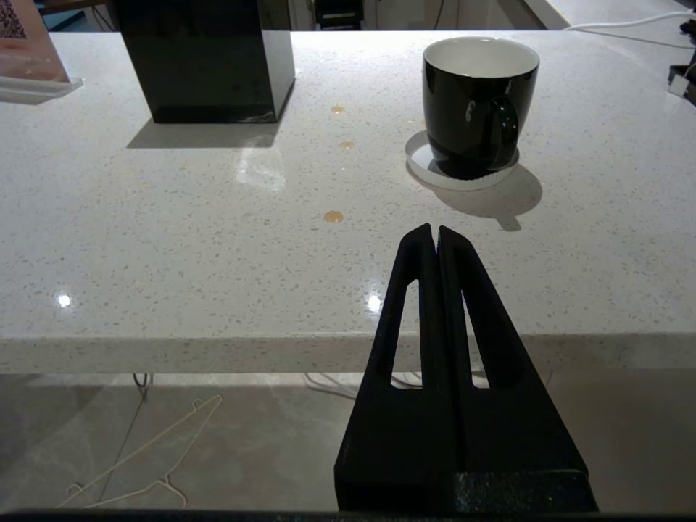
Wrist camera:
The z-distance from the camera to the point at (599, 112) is 49.3 centimetres.
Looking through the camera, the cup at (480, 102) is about 34.2 centimetres away.
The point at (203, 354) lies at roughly 30.6 centimetres from the camera.
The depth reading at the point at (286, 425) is 116.9 centimetres.
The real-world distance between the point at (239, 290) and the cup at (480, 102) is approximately 21.8 centimetres.
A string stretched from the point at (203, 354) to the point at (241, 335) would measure 3.0 centimetres.
